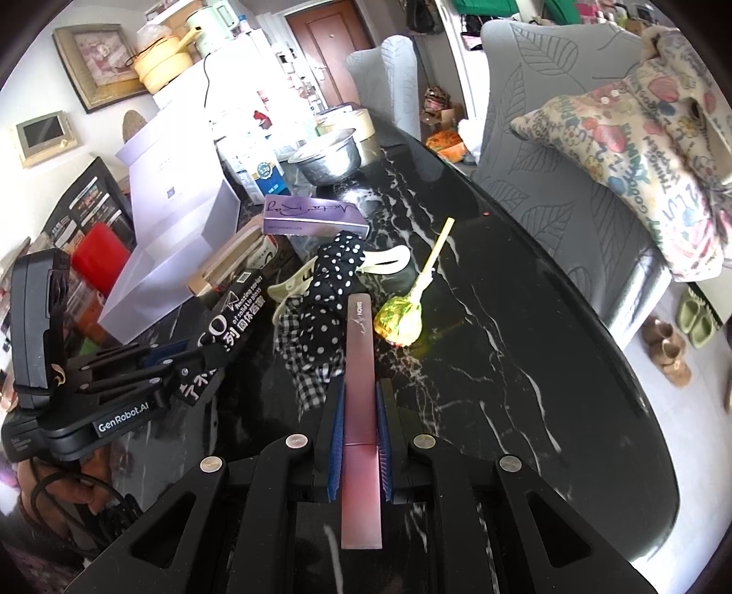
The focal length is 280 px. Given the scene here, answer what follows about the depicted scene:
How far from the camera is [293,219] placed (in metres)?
0.213

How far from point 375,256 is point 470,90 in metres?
2.013

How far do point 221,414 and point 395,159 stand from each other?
14.26 inches

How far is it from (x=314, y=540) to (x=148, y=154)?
708 millimetres

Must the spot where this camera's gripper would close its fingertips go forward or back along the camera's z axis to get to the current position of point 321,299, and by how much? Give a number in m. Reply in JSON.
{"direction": "forward", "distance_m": 0.032}

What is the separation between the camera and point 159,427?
0.190 meters

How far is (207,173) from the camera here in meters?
0.402

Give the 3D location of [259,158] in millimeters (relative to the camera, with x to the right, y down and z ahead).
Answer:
(-147, -225, 348)

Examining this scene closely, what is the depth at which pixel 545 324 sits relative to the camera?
0.143 meters

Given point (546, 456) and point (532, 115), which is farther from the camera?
point (532, 115)

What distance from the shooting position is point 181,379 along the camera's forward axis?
15.6 centimetres

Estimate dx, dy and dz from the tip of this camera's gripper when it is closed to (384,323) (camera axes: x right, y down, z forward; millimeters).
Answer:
(13, -30, 26)

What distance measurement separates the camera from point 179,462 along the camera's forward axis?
16.3cm

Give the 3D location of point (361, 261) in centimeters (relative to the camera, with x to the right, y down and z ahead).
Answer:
(0.1, -3.5, 19.3)

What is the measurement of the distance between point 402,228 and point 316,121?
1.276 feet

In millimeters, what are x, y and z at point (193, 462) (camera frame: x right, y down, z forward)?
(-123, 111, 160)

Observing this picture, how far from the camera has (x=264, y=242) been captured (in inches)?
9.45

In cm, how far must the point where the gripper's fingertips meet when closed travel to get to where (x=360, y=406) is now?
1.9

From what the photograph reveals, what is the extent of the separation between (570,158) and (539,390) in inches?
9.28

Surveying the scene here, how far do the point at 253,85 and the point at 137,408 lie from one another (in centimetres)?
65.5

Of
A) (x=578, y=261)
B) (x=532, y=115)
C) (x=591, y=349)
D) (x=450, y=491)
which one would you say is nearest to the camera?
(x=450, y=491)

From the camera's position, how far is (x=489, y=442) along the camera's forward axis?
11.7 cm

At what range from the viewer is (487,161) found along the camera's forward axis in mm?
418

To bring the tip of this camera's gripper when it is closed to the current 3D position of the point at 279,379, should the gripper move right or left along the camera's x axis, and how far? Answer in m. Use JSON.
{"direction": "left", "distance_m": 0.056}

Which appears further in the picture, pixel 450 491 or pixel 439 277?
pixel 439 277

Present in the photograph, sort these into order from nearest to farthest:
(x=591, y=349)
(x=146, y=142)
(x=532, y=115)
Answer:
(x=591, y=349) → (x=532, y=115) → (x=146, y=142)

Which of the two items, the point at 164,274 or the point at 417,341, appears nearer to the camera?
the point at 417,341
